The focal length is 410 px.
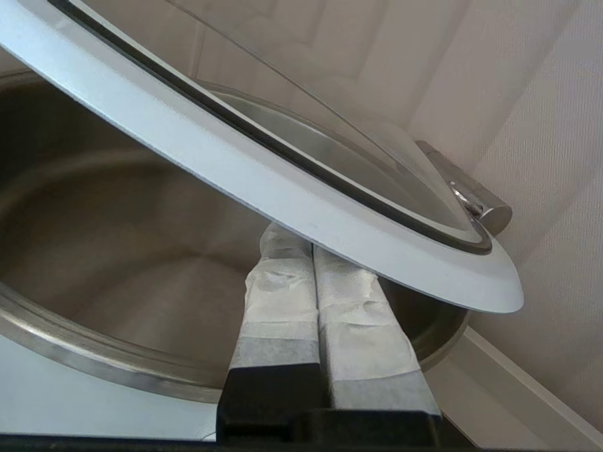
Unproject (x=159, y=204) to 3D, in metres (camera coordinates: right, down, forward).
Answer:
(-0.113, -0.017, 0.314)

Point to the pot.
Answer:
[29,376]

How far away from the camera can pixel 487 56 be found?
32.9cm

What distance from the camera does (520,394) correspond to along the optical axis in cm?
30.2

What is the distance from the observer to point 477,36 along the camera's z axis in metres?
0.33

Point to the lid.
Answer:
(274, 182)

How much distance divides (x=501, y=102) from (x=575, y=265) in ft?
0.45

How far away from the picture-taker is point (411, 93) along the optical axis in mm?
379

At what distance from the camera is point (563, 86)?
0.30 metres

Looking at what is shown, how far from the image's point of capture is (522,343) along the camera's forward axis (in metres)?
0.34

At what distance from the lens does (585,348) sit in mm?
315

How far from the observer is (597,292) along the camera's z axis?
305 mm

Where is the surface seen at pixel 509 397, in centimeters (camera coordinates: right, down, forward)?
(15.3, 12.7, 30.6)

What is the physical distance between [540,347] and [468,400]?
0.08 m

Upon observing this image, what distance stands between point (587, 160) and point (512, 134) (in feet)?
0.18

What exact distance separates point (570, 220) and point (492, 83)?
0.395ft
